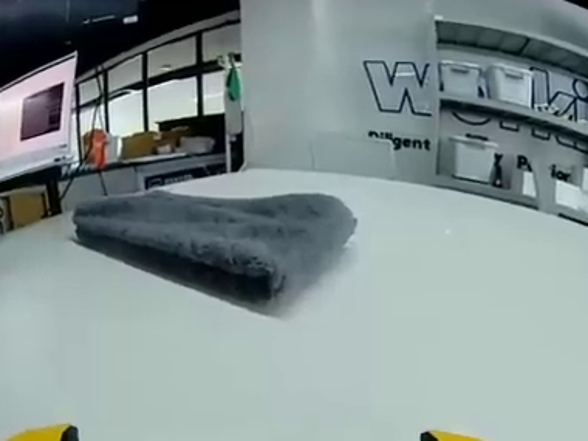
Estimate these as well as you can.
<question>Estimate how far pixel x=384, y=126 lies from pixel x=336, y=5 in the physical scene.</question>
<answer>1168 millimeters</answer>
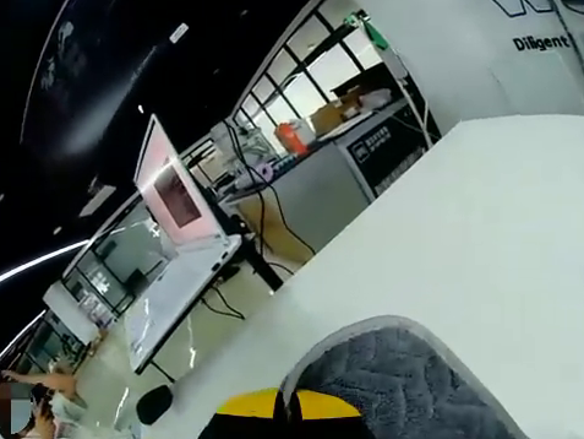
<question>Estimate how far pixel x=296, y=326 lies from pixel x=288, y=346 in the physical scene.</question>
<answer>37 millimeters</answer>
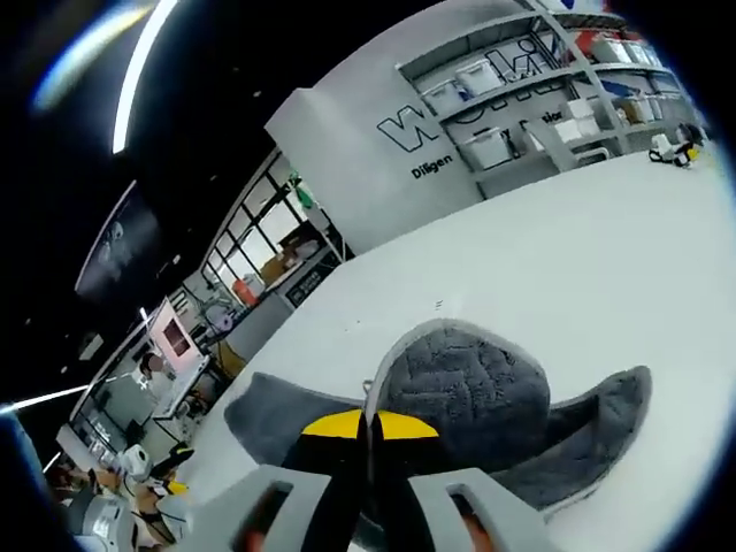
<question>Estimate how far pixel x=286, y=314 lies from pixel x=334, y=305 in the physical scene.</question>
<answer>1613 millimeters</answer>
